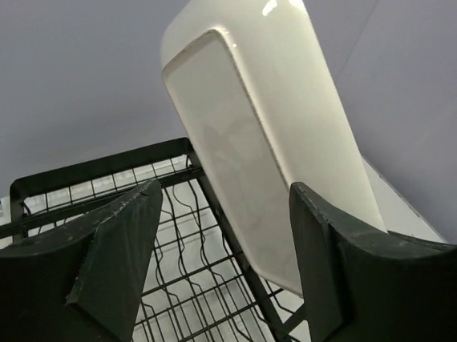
Please report the left/right offset of the rack at (204,294) from the gripper. Use millimetres. -> Left by 41 millimeters
remaining gripper advance to the rack at (204,294), in millimetres? -> 52 millimeters
